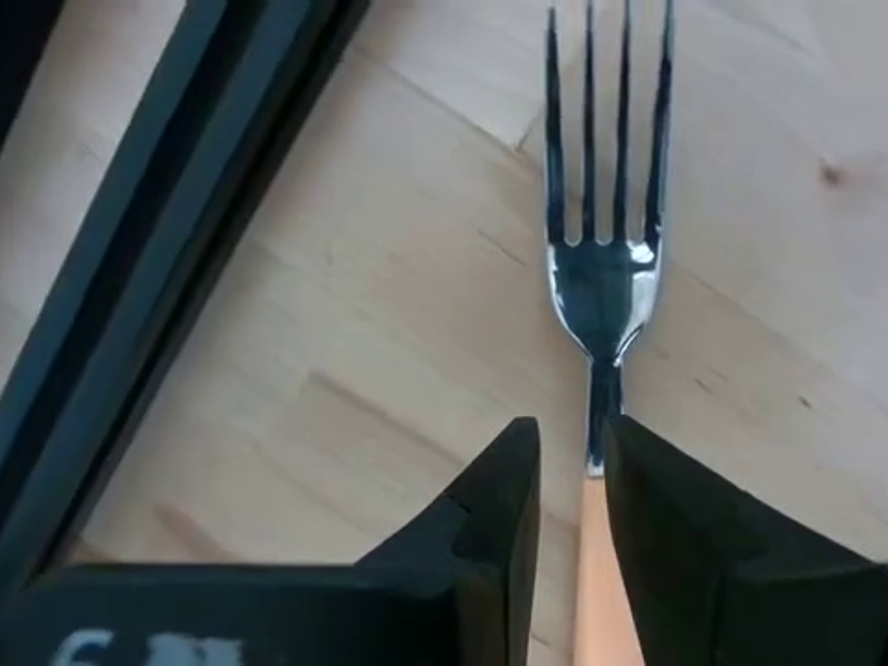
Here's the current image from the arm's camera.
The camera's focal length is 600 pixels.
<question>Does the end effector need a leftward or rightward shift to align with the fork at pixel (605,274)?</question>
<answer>right</answer>
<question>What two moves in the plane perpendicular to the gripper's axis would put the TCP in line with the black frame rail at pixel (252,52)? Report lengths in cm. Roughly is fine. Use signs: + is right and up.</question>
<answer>[-5, 7]</answer>
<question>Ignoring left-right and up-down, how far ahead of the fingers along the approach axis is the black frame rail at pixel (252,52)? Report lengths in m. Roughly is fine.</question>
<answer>0.02</answer>
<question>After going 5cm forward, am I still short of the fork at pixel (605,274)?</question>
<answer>No</answer>
